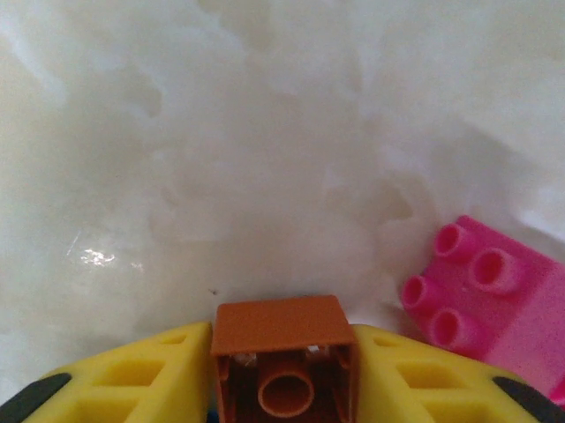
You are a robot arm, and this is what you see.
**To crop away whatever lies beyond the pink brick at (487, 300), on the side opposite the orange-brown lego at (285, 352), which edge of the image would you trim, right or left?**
right

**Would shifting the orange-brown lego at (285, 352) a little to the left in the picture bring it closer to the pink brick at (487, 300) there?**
no

